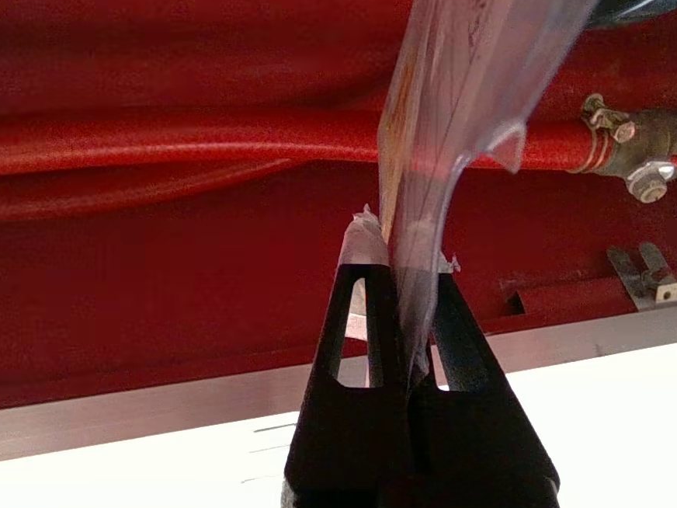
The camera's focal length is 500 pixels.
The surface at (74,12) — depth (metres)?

0.189 m.

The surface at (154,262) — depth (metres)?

0.263 m.

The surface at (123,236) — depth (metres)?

0.267 m.

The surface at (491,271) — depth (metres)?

0.294 m.

